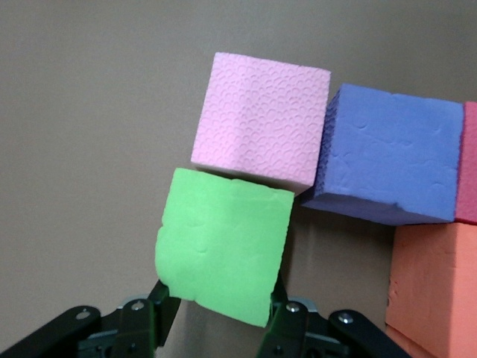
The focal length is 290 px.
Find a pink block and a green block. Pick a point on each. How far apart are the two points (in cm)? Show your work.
Pink block: at (261, 128), depth ≈ 13.9 cm
Green block: at (222, 234), depth ≈ 13.1 cm
Difference in the image plane ≈ 5.2 cm
Depth difference = 13.9 − 13.1 = 0.8 cm
Total distance = √(difference in the image plane² + depth difference²) = √(5.2² + 0.8²) = 5.3 cm
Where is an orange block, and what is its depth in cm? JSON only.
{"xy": [431, 311], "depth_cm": 13.6}
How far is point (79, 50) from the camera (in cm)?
21.9
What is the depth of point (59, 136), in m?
0.207
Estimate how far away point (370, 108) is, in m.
0.141
